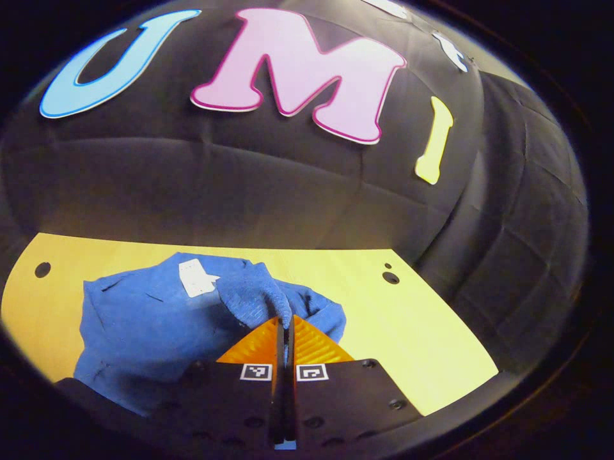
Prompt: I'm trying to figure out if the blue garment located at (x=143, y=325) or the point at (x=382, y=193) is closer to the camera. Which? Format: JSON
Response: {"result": "blue garment located at (x=143, y=325)"}

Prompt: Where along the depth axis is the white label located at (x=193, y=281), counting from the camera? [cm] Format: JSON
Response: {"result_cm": 31.9}

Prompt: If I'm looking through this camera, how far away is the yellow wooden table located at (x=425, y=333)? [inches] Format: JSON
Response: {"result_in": 13.1}

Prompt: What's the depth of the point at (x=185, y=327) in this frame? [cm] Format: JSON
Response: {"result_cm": 23.3}

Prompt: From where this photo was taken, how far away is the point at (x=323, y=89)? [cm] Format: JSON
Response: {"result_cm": 29.5}

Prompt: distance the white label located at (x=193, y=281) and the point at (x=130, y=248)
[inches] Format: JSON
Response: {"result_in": 8.2}

